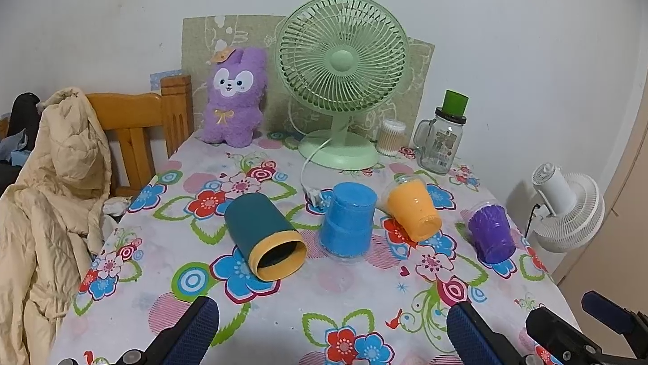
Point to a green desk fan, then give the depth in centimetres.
<341, 86>, 40.4 cm

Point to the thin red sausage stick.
I don't see any thin red sausage stick in this image.

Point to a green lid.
<455, 103>

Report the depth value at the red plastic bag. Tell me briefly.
I can't tell, because I don't see any red plastic bag.

